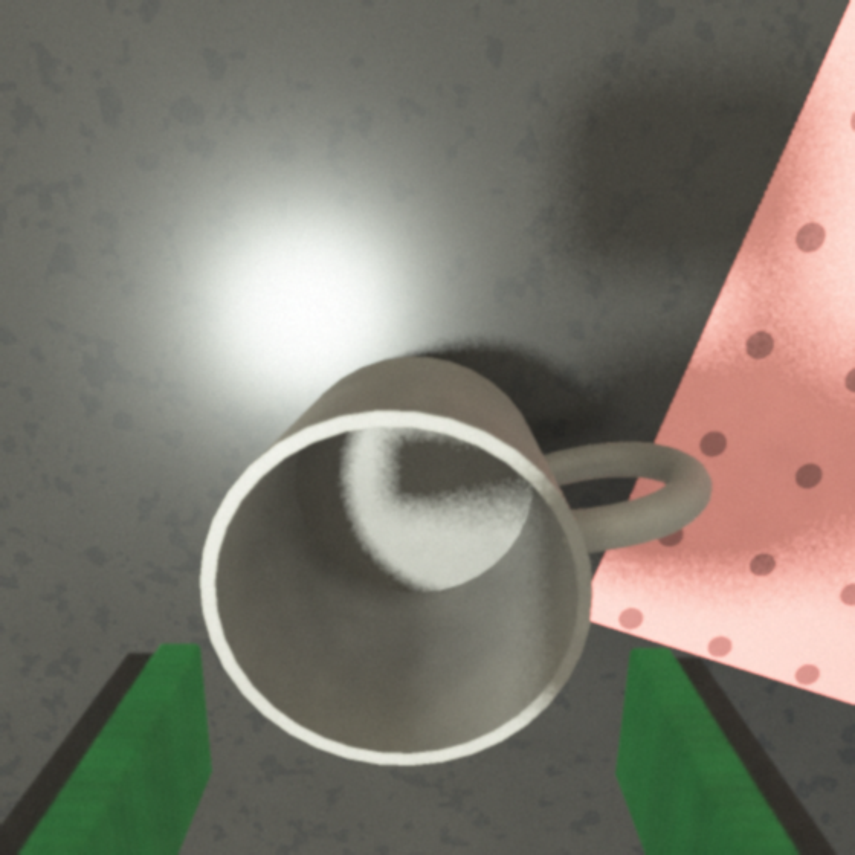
Tell me the end-effector-frame translation to pixel <315, 724>. Answer in meters.
Left 0.024 metres / down 0.037 metres / forward 0.040 metres
gripper pushed 0.22 metres where it points... still short of the mug?
No
Does pixel <603, 849> appear on the left or right relative to the tool tip?
Right
How deep is pixel <603, 849> relative to the fingertips, in the gripper's pointing direction? Answer in meters.
0.108 metres
How far in front of the tool tip does pixel <271, 101> sit along the gripper's axis, ignoring sideways offset? Answer in meters.
0.117 metres
Operator question: how far should I jog the arm left/right and up/down to center on pixel <271, 101>? Answer in meters.
Left 0.042 metres / up 0.111 metres
Seen from my wrist camera, is pixel <603, 849> above or below my line, and how far? Answer in meters.
Down 0.156 metres
